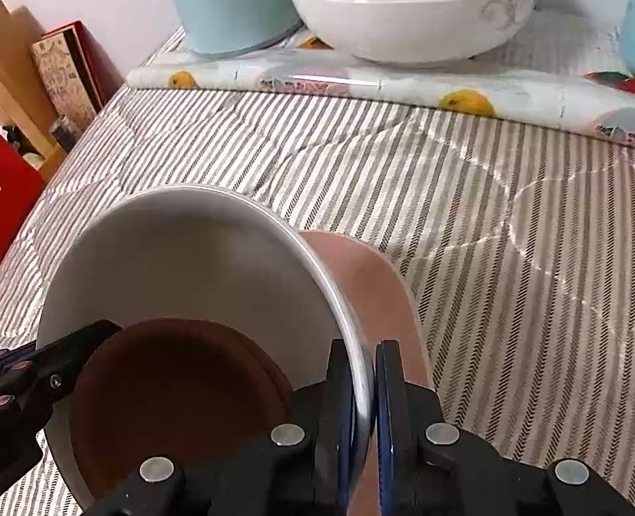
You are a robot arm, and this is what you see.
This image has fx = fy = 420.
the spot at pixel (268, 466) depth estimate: 7.1 centimeters
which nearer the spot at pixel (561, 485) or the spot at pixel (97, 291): the spot at pixel (561, 485)
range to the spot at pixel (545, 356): 17.5 centimeters
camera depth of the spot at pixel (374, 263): 18.1 centimeters
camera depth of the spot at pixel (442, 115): 26.4 centimeters
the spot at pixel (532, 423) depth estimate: 16.2 centimeters
